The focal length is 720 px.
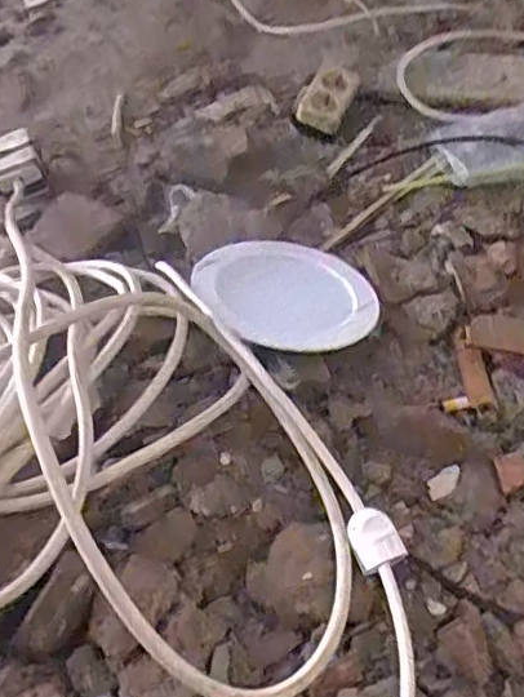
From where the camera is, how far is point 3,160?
3.010 ft

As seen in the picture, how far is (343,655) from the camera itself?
48.9 centimetres

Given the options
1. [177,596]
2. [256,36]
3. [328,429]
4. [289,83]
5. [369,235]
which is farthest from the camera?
[256,36]

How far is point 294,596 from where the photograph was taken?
1.655 ft

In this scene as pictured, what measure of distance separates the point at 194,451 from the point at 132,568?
12.2cm

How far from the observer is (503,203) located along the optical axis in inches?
31.95

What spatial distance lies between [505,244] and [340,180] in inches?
8.89

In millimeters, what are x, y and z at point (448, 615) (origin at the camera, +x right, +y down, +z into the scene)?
(134, 191, 506)

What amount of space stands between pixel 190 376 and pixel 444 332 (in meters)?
0.248

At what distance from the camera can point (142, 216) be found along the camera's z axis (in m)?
0.856

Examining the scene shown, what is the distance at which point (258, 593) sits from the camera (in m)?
0.514

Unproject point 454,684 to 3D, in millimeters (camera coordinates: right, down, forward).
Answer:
(131, 229, 478)

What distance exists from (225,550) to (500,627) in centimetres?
20.8

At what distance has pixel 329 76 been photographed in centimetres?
96.6

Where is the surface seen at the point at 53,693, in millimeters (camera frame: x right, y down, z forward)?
(-142, 235, 489)

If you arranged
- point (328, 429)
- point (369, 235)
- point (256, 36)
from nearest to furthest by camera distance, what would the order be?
point (328, 429) → point (369, 235) → point (256, 36)

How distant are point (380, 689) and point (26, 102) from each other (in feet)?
3.303

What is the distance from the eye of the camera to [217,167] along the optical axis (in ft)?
2.948

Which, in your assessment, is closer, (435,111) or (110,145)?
(435,111)

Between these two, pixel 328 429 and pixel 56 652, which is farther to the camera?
pixel 328 429

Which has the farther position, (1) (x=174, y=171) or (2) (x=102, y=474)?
(1) (x=174, y=171)

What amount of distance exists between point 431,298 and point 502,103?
0.360 m

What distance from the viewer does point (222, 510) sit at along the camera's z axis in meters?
0.572
